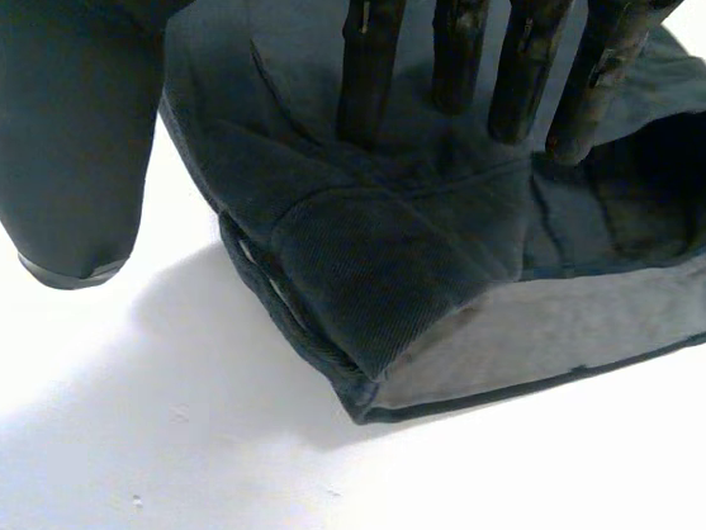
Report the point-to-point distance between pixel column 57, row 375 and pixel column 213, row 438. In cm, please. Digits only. 5.3
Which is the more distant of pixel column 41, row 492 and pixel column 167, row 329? pixel column 167, row 329
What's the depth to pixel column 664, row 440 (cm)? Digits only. 20.9
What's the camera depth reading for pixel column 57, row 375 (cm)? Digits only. 16.2
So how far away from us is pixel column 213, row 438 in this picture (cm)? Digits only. 16.5
